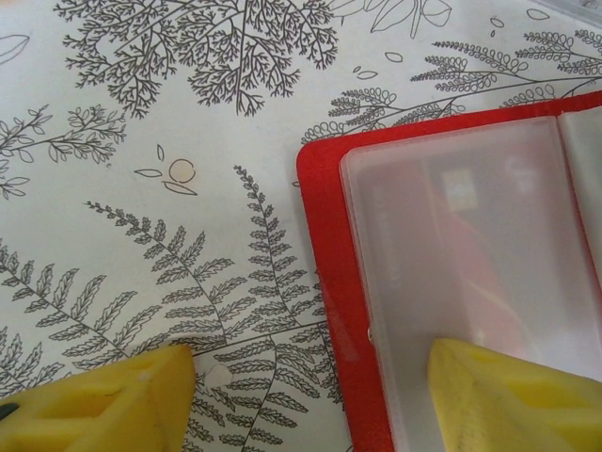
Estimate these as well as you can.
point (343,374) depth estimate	0.10m.
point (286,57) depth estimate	0.11m.
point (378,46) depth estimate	0.11m.
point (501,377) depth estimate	0.07m.
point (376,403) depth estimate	0.10m.
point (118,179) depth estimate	0.11m.
